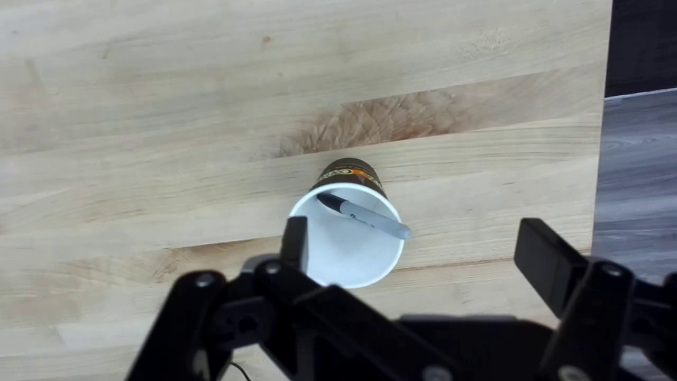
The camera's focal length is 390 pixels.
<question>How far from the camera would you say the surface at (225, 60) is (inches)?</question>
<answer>13.7 inches</answer>
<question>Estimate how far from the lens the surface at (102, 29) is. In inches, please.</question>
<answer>13.5 inches</answer>
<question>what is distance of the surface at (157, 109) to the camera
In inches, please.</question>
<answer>14.5 inches</answer>
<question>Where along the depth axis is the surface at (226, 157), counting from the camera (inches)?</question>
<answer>15.1 inches</answer>
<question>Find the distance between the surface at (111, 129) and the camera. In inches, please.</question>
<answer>14.9 inches</answer>
